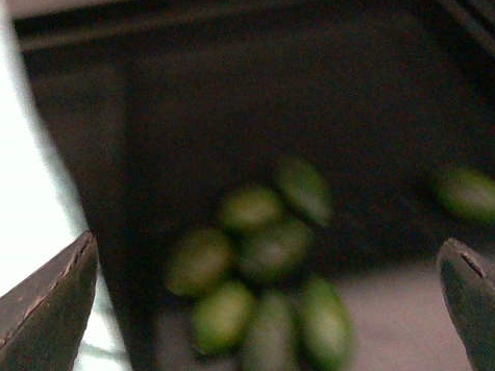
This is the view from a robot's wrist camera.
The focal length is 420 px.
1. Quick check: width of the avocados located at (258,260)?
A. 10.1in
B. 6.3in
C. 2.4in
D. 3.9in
C. 2.4in
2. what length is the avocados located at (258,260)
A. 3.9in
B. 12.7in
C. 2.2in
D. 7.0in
A. 3.9in
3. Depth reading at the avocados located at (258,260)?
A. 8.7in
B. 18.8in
B. 18.8in
